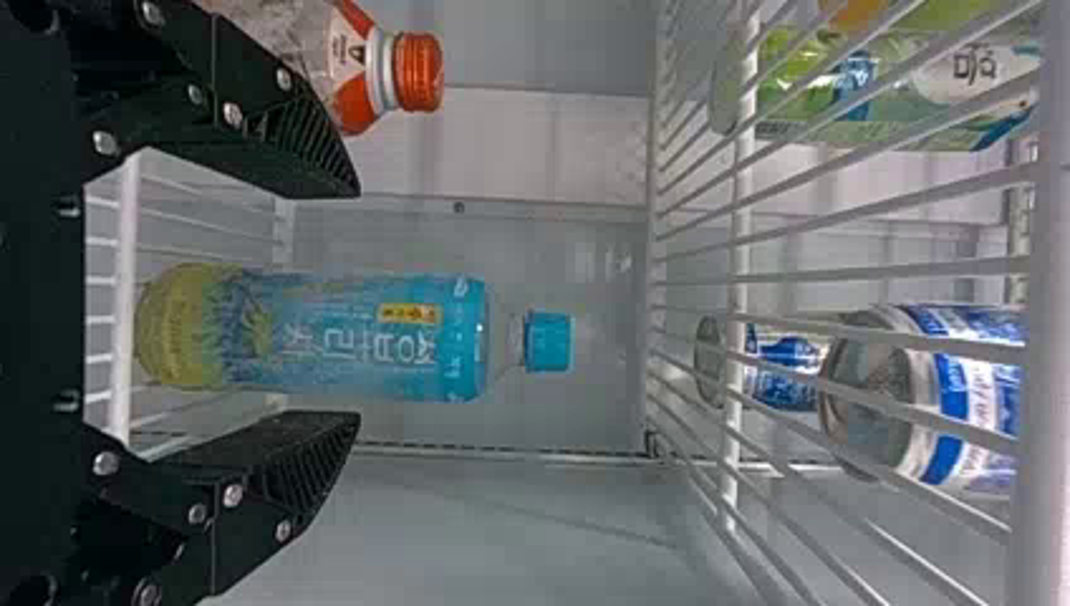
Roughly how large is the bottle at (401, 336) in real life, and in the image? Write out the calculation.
Real size: about 20.1 cm
Edges: (138, 324), (569, 344)
Size in the image = sqrt((569 - 138)^2 + (344 - 324)^2) = 431 px
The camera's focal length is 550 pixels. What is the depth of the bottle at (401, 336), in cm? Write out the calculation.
Depth = focal length * real size / size in the image = 550 * 20.1 / 431 = 25.6 cm
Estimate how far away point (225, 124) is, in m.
0.126
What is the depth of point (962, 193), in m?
0.116
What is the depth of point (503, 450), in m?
0.392
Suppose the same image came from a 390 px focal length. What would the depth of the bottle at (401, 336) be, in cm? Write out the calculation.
Depth = focal length * real size / size in the image = 390 * 20.1 / 431 = 18.2 cm
